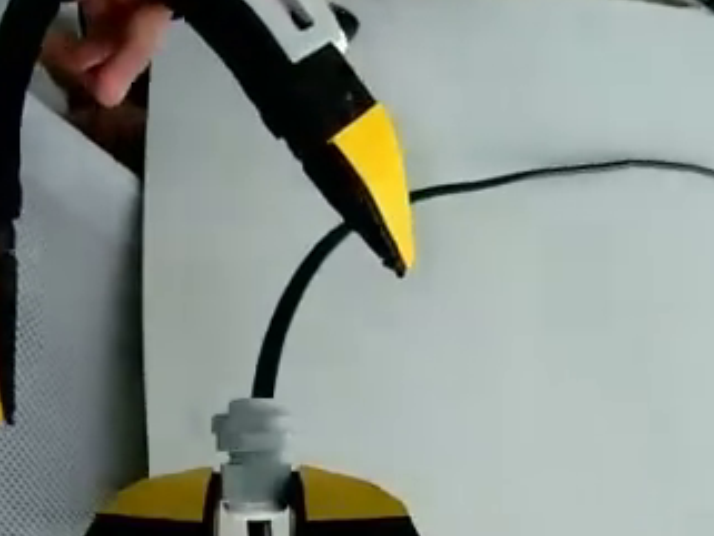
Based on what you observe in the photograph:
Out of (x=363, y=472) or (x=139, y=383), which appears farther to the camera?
(x=139, y=383)

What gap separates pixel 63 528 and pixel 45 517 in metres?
0.012

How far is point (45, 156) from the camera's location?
23.6cm

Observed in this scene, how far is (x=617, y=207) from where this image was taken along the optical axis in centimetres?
32.4

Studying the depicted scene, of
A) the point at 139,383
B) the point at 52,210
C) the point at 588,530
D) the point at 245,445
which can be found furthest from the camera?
the point at 139,383

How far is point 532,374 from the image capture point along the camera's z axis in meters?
0.260

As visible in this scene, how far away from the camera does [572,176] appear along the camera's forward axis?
334 millimetres

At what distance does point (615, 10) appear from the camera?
19.05 inches

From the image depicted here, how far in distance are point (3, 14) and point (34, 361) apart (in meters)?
0.194

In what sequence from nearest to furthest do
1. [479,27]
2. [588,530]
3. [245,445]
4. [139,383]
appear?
[245,445], [588,530], [139,383], [479,27]

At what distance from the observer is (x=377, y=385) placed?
252mm

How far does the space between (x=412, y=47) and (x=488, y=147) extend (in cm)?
13.0

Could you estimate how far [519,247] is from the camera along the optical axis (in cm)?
30.0

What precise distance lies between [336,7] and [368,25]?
0.126 feet

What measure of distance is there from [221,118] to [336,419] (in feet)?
0.783

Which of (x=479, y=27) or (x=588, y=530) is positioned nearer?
(x=588, y=530)

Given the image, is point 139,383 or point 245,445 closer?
point 245,445

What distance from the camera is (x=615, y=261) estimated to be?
0.301 metres

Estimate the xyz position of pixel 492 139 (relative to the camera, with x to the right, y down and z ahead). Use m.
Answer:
(0.108, -0.096, 0.347)

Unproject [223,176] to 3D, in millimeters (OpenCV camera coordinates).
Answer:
(-91, -64, 314)

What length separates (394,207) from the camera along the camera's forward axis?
0.452 feet

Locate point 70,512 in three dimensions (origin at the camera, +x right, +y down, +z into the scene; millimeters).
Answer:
(-147, 140, 198)

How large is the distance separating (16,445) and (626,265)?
0.395m
